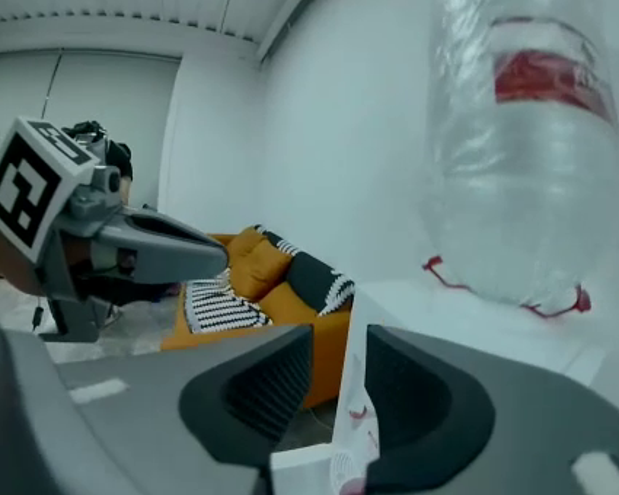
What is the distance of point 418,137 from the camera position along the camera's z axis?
21.69 inches

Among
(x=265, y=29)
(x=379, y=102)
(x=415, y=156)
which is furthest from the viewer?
(x=265, y=29)

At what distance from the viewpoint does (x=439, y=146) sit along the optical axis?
0.233 metres

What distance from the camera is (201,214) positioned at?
236.0 centimetres

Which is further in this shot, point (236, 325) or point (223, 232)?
point (223, 232)

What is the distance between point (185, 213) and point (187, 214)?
22 mm

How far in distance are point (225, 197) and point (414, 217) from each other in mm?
2259

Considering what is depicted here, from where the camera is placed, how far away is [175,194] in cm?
221.3

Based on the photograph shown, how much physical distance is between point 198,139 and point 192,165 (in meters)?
0.293

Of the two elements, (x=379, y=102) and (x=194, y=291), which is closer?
(x=379, y=102)

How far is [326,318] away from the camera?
0.768 m

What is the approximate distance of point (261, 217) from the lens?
1.981 m

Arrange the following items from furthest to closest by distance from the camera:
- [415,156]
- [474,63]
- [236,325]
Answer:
[236,325] → [415,156] → [474,63]

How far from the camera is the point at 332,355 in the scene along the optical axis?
75.7cm

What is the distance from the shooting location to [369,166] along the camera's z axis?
0.759 m

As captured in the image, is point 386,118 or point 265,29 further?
point 265,29

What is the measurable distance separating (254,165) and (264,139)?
0.391 meters

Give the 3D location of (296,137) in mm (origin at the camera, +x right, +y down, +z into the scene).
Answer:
(-98, -704, 1319)

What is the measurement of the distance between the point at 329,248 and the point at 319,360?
1.573ft

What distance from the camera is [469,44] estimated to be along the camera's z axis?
0.143 metres

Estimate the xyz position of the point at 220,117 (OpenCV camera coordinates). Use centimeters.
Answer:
(-103.3, -141.4, 215.8)

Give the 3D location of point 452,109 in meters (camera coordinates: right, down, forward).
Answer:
(0.164, -0.159, 0.194)

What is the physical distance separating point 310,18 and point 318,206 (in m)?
1.527
